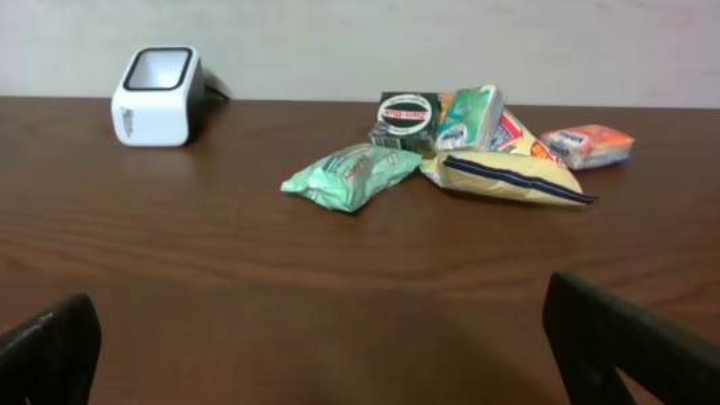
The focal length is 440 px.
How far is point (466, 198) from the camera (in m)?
0.410
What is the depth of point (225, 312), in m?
0.305
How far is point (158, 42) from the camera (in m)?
0.603
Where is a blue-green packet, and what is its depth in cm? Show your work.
Location: (365, 167)
Opposite edges: (338, 152), (367, 200)
Size in the image = sqrt((367 - 338)^2 + (200 - 152)^2) = 56 px
Actual size ≈ 5.2 cm
Depth = focal length * actual size / size in the image = 440 * 5.2 / 56 = 40.9 cm
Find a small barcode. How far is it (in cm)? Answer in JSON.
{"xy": [389, 143], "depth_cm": 44.1}
